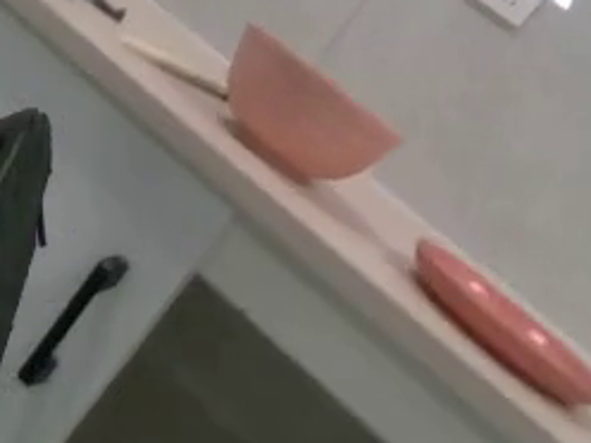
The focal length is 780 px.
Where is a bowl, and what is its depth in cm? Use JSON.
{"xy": [320, 136], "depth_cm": 55.7}
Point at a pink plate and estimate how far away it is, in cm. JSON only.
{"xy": [482, 310], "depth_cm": 50.8}
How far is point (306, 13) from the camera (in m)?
1.083
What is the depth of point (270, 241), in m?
0.487
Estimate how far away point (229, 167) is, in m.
0.482
